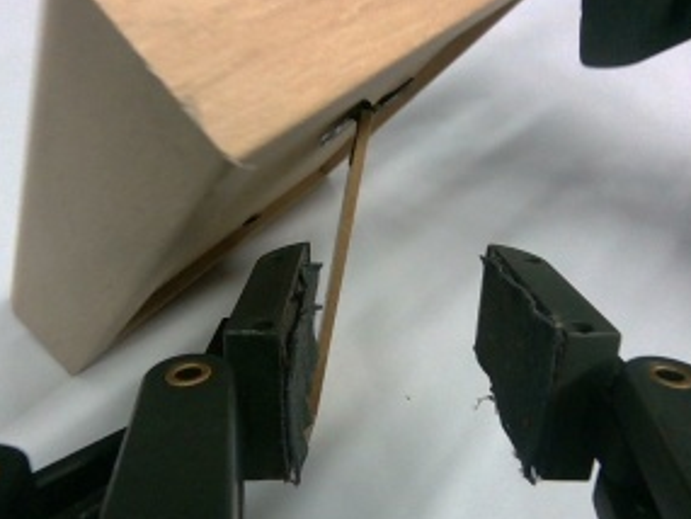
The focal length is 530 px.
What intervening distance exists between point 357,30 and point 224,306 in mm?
116

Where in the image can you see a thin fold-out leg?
(343, 241)

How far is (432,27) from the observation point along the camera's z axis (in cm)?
7.7

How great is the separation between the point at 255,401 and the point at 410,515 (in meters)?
0.09

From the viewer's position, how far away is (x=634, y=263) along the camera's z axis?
0.762ft

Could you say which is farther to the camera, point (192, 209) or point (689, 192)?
point (689, 192)

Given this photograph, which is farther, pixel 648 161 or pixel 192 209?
pixel 648 161

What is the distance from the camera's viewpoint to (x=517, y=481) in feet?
0.51

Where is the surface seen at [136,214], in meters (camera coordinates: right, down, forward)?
(-0.029, -0.006, 0.074)

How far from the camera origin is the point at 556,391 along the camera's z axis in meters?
0.07

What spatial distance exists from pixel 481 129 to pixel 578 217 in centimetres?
6.5

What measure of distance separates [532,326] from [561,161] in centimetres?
21.3

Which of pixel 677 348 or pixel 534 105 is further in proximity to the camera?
pixel 534 105

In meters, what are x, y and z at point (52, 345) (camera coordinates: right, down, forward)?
(-0.079, 0.023, 0.142)

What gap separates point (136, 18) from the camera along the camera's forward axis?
0.05m

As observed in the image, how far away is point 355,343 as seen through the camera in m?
0.17

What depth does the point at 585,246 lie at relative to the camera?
231 mm

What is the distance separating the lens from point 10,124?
0.639 ft
